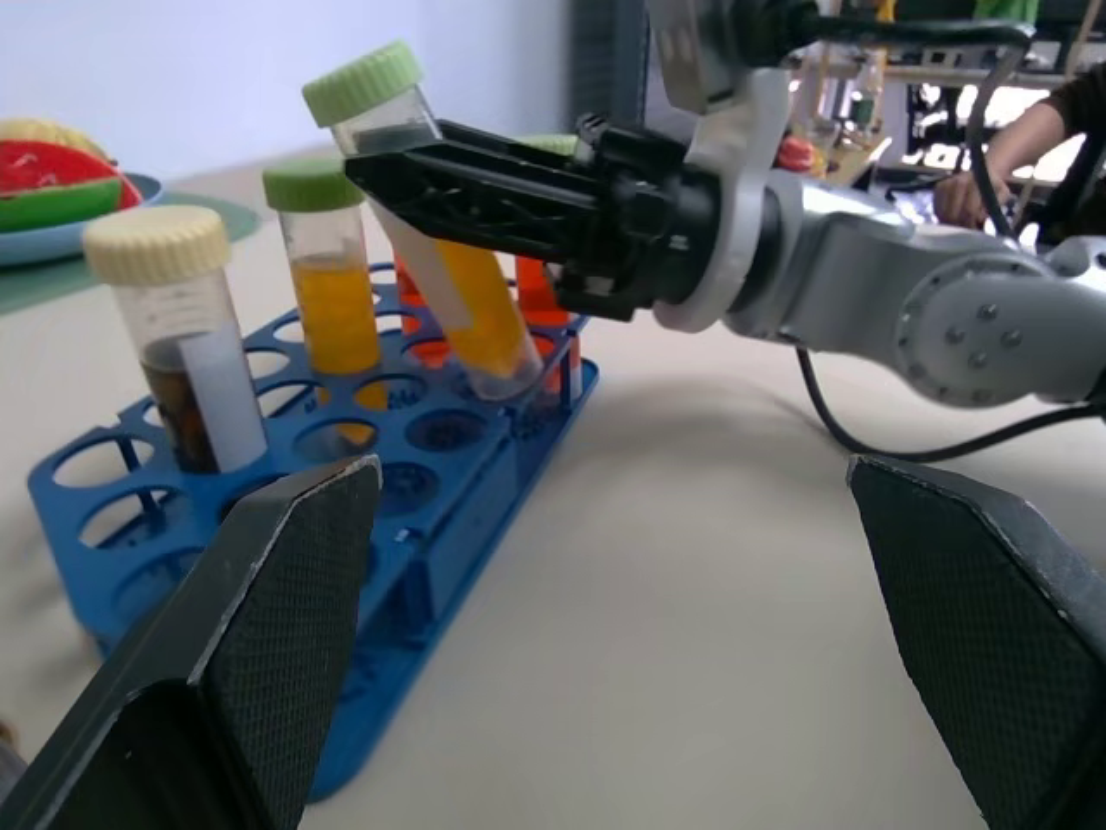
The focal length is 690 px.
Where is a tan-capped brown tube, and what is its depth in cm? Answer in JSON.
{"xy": [158, 338], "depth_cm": 18.4}
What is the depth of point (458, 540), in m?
0.216
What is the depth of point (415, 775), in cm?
17.4
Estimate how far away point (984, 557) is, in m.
0.071
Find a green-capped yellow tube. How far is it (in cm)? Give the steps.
Position in the image: (330, 286)
Endpoints: (304, 160), (360, 372)
Size in the image = sqrt((360 - 304)**2 + (372 - 160)**2) = 219 px
Real size ~ 7.9 cm
Depth = focal length * real size / size in the image = 690 * 7.9 / 219 = 24.9 cm
